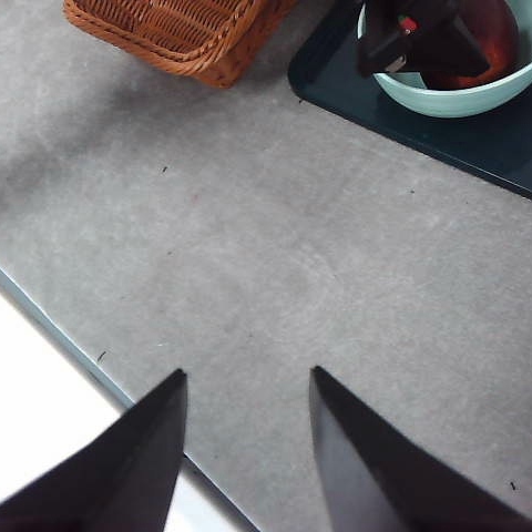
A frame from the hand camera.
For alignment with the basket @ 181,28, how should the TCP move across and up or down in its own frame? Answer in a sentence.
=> Go 5.8 centimetres left and 10.7 centimetres up.
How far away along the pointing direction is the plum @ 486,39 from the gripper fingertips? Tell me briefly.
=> 21.6 centimetres forward.
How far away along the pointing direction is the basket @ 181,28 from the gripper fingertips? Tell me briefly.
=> 39.4 centimetres forward.
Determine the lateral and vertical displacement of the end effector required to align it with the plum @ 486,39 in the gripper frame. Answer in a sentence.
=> Move the gripper 13.9 centimetres right and 8.9 centimetres up.
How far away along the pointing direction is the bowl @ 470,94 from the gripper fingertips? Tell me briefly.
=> 19.4 centimetres forward.
